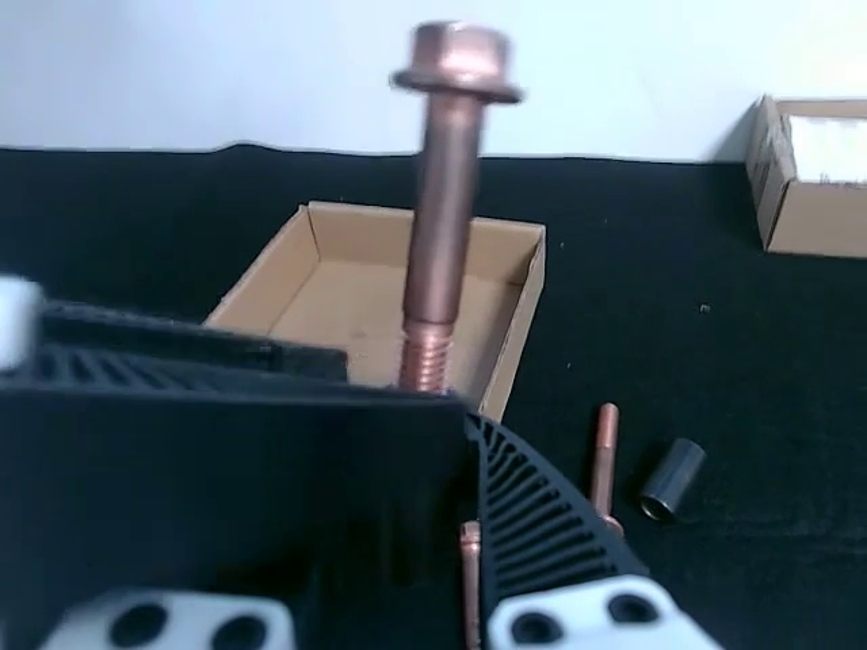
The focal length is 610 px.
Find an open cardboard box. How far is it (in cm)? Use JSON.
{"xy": [522, 313], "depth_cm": 33.4}
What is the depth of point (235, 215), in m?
0.488
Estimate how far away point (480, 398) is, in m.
0.322
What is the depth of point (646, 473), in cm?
28.0
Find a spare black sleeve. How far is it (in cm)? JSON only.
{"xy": [673, 480], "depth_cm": 26.3}
